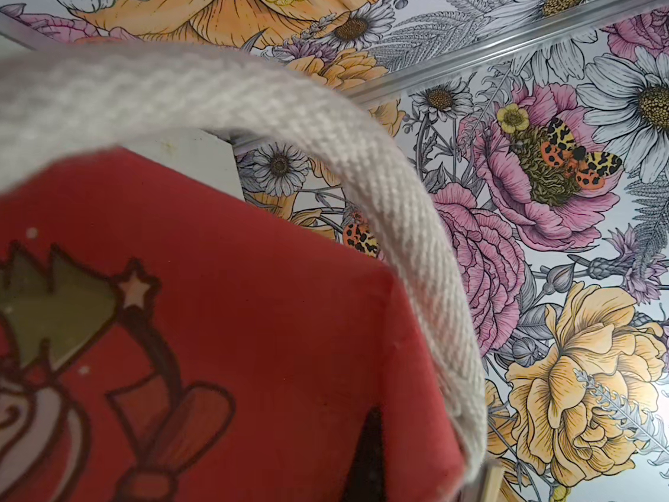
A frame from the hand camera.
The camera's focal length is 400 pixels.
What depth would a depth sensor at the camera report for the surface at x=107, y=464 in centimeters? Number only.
9.6
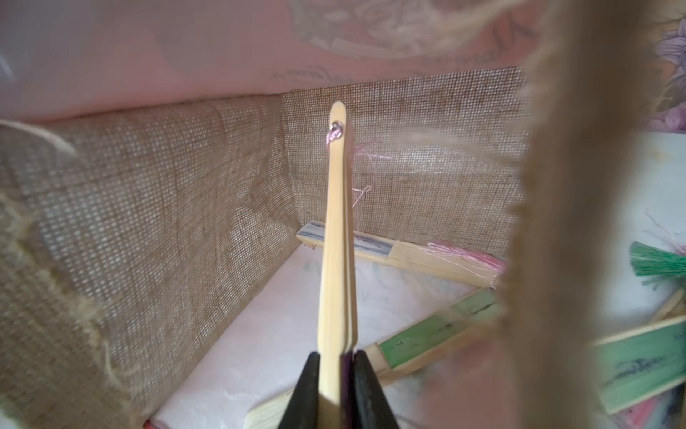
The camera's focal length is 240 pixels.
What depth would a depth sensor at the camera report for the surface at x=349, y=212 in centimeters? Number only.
10.4
